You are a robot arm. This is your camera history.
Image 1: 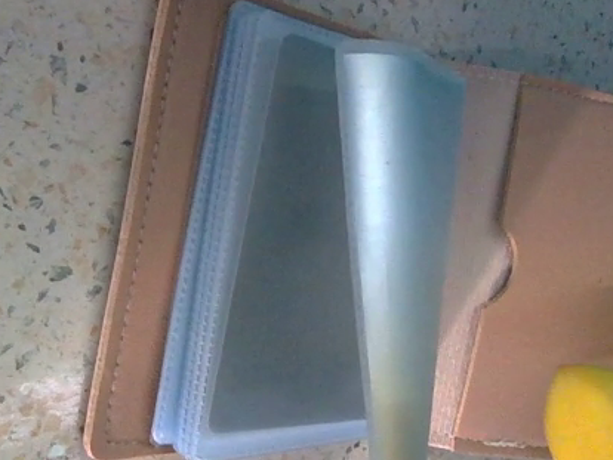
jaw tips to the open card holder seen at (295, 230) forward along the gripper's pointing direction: 44 mm.
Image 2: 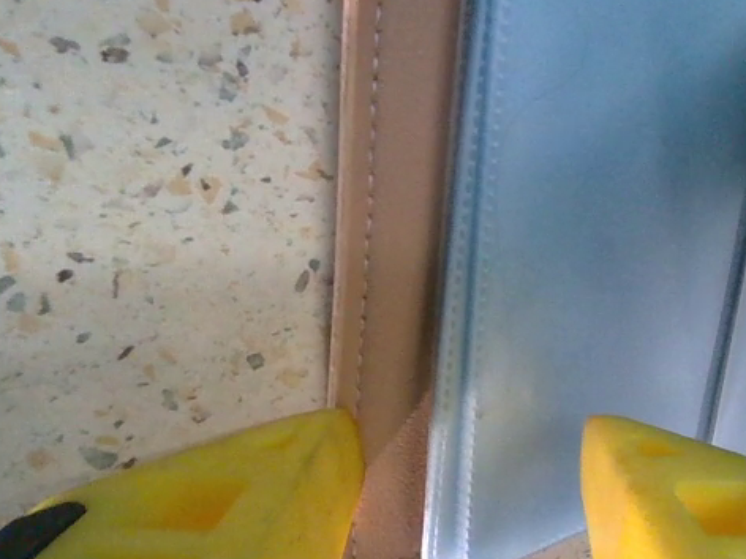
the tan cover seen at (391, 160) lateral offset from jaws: Left by 9 mm.
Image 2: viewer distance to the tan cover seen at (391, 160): 80 mm.
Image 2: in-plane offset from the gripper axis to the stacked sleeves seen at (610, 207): Right by 21 mm, up by 35 mm.
